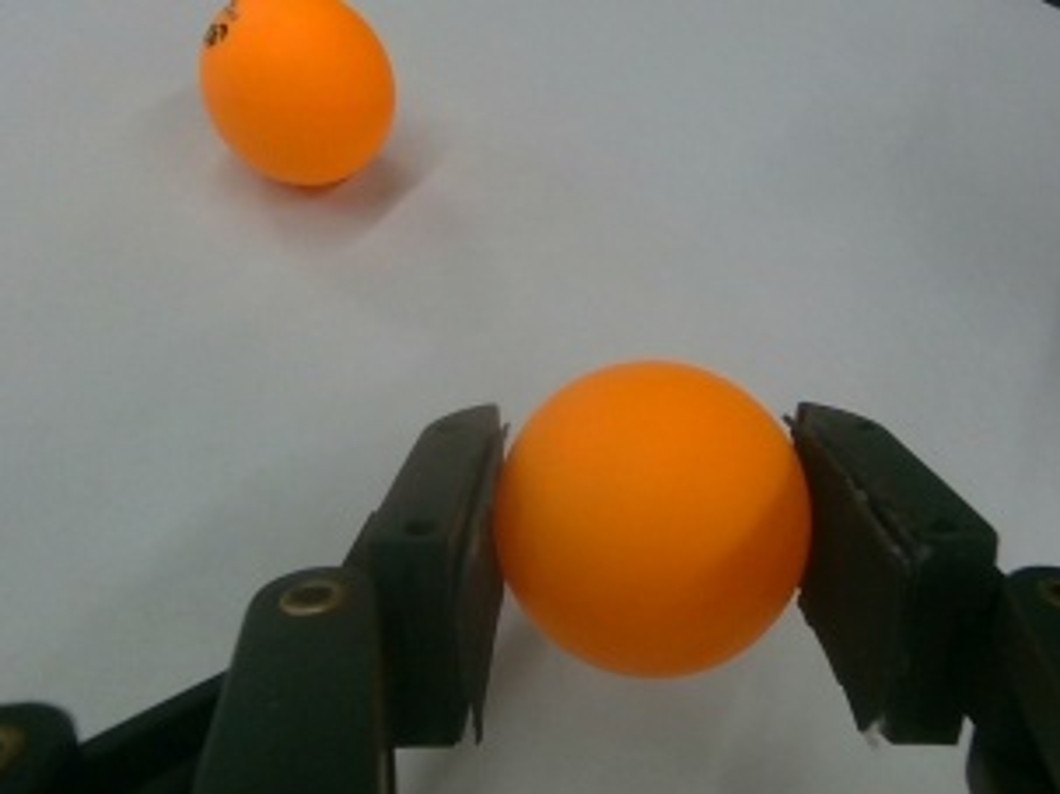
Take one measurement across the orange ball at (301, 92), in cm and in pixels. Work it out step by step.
Actual span ~ 3.7 cm
Opposite edges: (204, 92), (393, 92)
Span in the image = 393 - 204 = 189 px
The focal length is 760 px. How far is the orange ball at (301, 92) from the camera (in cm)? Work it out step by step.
Distance = focal length * actual span / span in the image = 760 * 3.7 / 189 = 14.9 cm
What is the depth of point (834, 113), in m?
0.242
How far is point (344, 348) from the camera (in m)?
0.158
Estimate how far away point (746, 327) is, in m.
0.186
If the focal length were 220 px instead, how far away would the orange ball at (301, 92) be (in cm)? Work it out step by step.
Distance = focal length * actual span / span in the image = 220 * 3.7 / 189 = 4.3 cm
